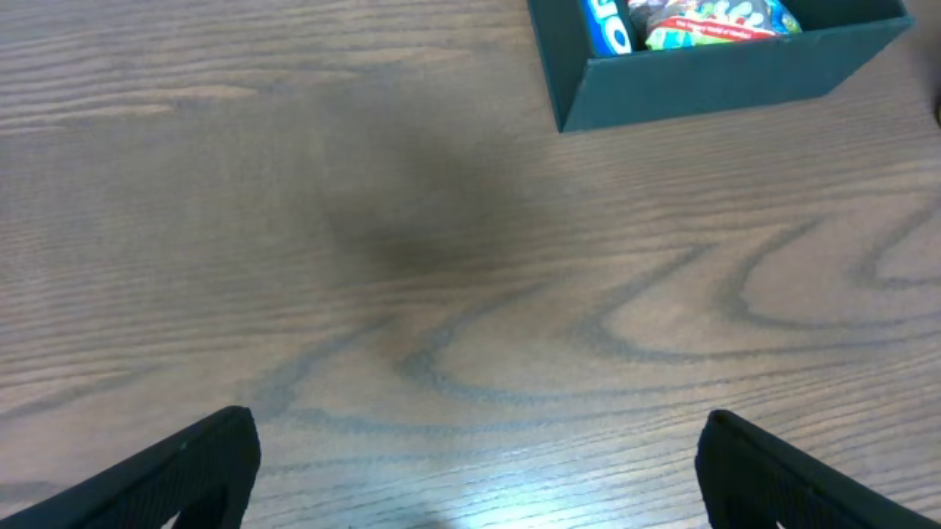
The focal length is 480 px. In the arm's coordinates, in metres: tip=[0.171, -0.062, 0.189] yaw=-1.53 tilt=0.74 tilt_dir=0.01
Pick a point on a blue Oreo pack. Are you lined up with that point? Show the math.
Blue Oreo pack: at (609, 30)
Going straight down, the gripper lands at: (460, 414)
Gap right in the image ~ 0.090 m
Gap up in the image ~ 0.239 m
Image right, in the arm's axes = (cos(yaw), sin(yaw)) = (cos(-1.53), sin(-1.53)) = (0.041, -0.999)
Image up, in the arm's axes = (-sin(yaw), cos(yaw)) = (0.999, 0.041)
Move = gap right * image right + gap up * image up = 0.090 * (0.041, -0.999) + 0.239 * (0.999, 0.041) = (0.242, -0.080) m
Target = tip + move = (0.171, -0.062) + (0.242, -0.080) = (0.413, -0.142) m
Length of the move = sqrt(0.242**2 + (-0.080)**2) = 0.255 m
Lined up (within 0.02 m)? 0.255 >= 0.02, so no
